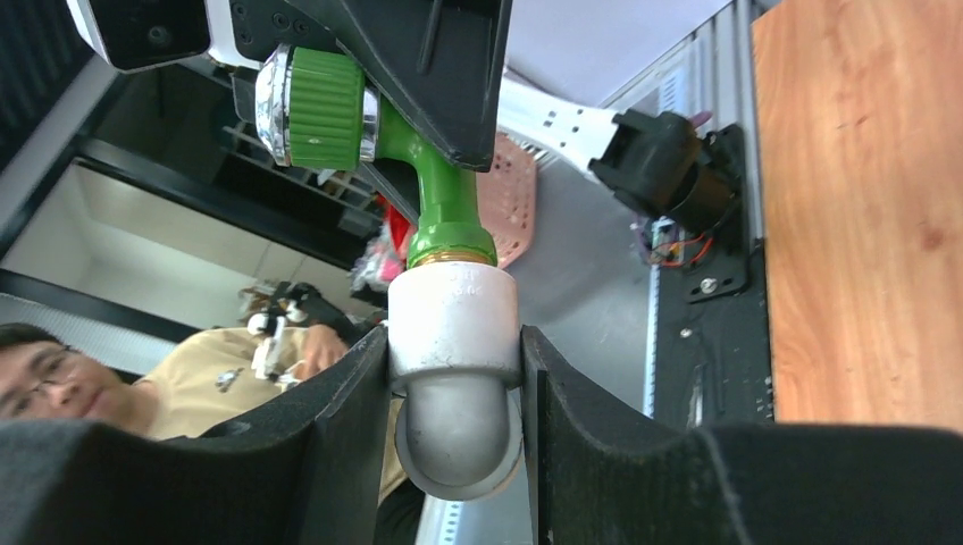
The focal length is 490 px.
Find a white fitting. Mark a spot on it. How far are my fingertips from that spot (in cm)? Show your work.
Where the fingertips would meet: pixel (457, 333), depth ≈ 14.9 cm
White fitting: pixel (452, 300), depth ≈ 12.5 cm
Forward = object depth − fingertip depth = 12.5 − 14.9 = -2.4 cm
Right of the fingertips ≈ 0.0 cm
Down from the fingertips ≈ -1.2 cm
Distance = √(forward² + right² + down²) = √((-2.4)² + 0.0² + (-1.2)²) = 2.7 cm
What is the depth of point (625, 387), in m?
0.522
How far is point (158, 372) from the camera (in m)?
0.934
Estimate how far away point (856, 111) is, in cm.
41.7
